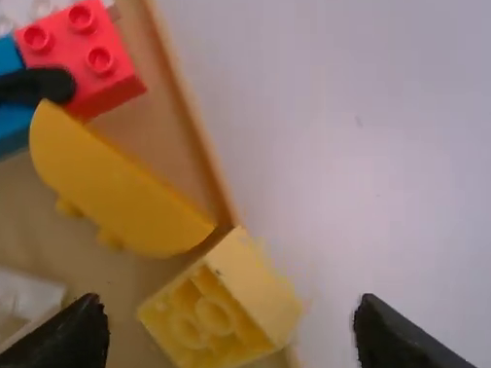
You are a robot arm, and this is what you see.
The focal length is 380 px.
Test: the pale yellow block near (x=228, y=311) width greater than 0.067 meters? (yes/no)
No.
Measure the straight-line distance from the red block near (x=77, y=38) to the pale yellow block near (x=228, y=311).
Around 0.102 meters, point to point.
